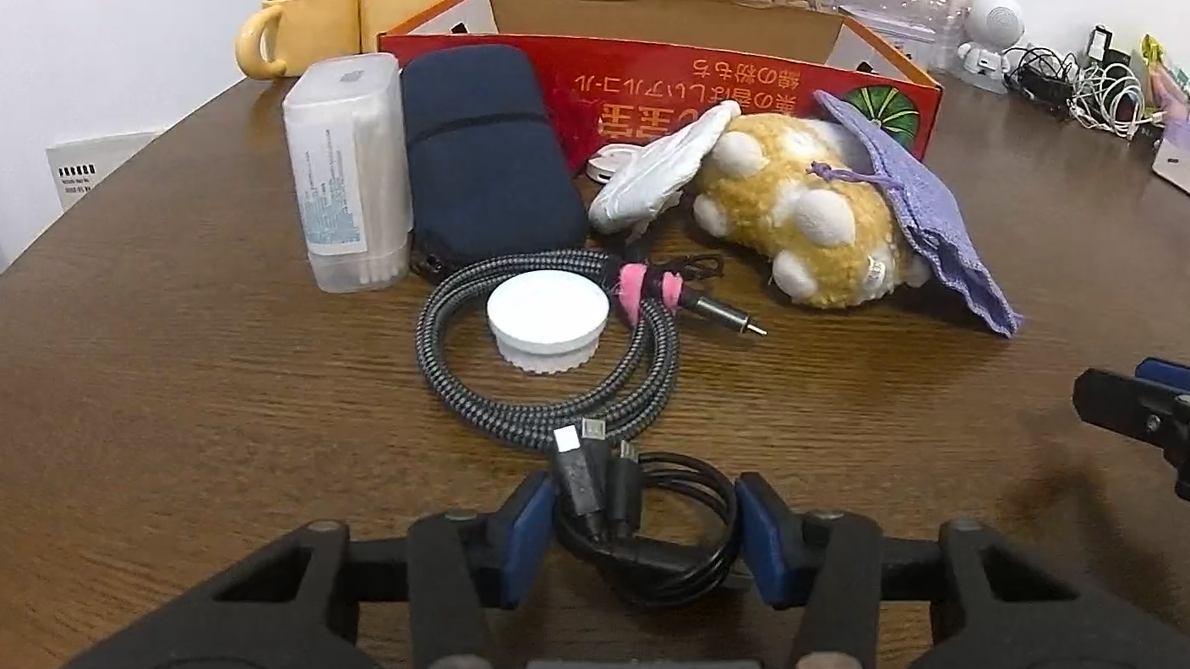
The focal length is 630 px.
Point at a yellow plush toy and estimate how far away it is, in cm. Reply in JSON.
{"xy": [831, 238], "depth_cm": 22.5}
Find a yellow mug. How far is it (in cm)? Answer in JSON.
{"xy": [305, 24], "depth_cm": 45.6}
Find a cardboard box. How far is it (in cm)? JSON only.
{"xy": [648, 55], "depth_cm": 31.6}
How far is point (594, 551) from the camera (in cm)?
13.7
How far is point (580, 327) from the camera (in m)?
0.210
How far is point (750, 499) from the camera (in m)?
0.129
